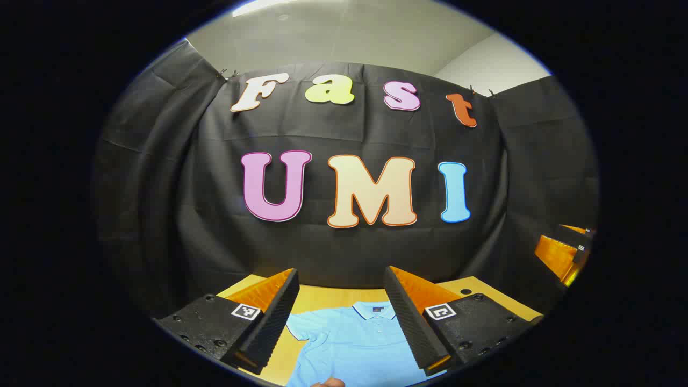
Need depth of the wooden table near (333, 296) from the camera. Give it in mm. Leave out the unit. 531
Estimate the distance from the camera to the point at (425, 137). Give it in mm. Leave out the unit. 650
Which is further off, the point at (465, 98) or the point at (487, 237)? point at (465, 98)
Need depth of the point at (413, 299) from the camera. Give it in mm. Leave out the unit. 85
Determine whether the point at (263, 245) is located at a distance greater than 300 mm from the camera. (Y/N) Y
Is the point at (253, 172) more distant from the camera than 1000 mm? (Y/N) N
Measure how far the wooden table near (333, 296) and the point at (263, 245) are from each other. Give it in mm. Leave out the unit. 353
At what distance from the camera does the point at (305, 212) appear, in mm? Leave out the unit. 611
